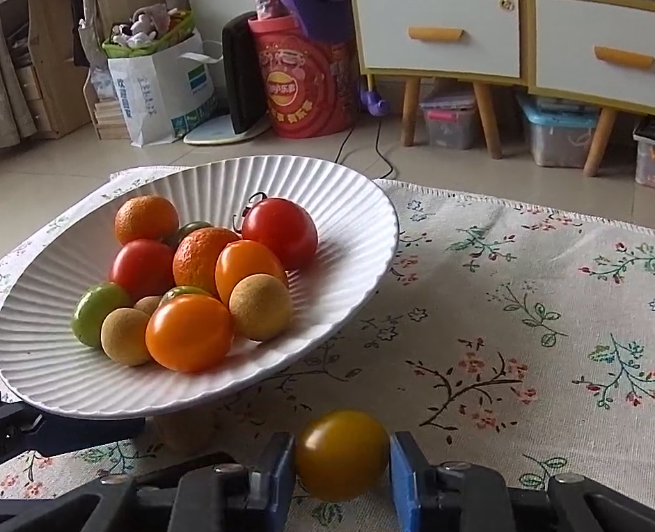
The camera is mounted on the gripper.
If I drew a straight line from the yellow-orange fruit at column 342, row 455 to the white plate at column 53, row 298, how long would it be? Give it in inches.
Approximately 7.9 inches.
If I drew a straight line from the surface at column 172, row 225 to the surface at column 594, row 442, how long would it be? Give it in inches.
Approximately 9.2 inches.
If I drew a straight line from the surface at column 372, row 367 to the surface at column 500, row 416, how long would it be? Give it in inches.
Approximately 2.3 inches.
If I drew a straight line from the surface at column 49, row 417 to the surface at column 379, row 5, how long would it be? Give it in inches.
Approximately 42.4 inches.
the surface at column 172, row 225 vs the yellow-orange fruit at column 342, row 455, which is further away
Probably the surface at column 172, row 225.
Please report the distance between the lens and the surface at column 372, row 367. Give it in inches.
The camera is 8.5 inches from the surface at column 372, row 367.
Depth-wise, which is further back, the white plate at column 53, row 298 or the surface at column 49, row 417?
The white plate at column 53, row 298, it's more distant.
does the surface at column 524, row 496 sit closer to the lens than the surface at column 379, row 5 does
yes
